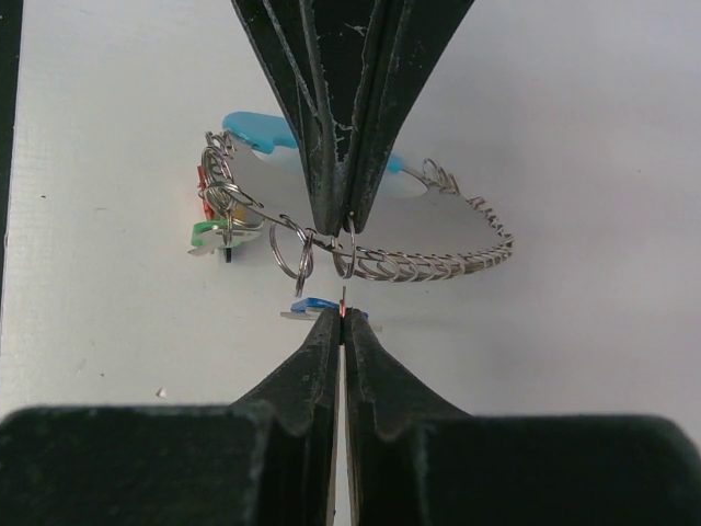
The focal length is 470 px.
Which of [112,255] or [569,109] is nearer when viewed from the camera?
[112,255]

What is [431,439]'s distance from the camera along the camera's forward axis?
32 mm

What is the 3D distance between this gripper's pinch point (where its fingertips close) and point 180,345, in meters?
0.123

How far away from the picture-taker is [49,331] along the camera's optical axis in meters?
0.219

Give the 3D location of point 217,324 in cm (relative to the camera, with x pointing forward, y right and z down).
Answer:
(24.4, -6.9, 3.2)

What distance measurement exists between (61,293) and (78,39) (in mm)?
132

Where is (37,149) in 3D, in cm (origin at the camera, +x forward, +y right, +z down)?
(22.8, -15.4, -5.6)

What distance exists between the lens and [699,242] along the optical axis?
1.220 ft

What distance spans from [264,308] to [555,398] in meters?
0.199

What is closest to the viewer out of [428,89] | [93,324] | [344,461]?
[344,461]

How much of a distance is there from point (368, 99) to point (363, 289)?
0.169 meters

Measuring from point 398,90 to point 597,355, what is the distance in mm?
284

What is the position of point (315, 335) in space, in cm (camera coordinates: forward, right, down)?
(11.6, -0.9, 1.8)

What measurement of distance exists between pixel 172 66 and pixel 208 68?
0.063 feet

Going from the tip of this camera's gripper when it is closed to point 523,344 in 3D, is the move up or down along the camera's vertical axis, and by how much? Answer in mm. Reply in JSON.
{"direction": "down", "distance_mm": 35}

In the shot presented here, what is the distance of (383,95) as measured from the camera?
0.113 meters

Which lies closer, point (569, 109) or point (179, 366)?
point (179, 366)

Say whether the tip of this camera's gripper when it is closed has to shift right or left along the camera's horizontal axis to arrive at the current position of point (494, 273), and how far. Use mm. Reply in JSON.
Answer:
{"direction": "right", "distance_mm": 96}

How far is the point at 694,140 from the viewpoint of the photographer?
38.7 centimetres

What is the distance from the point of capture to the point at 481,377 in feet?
0.954

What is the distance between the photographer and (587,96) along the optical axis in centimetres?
35.5

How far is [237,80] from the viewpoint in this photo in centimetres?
26.7

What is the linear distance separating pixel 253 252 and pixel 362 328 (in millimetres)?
147

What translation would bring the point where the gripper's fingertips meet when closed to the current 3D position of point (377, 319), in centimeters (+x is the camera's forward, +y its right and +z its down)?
(12.4, 1.8, 1.5)

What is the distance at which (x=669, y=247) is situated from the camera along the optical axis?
36.0 centimetres

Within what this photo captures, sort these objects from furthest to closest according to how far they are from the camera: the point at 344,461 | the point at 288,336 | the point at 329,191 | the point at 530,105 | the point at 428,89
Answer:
the point at 530,105
the point at 428,89
the point at 288,336
the point at 329,191
the point at 344,461

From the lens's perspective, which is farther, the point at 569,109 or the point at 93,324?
the point at 569,109
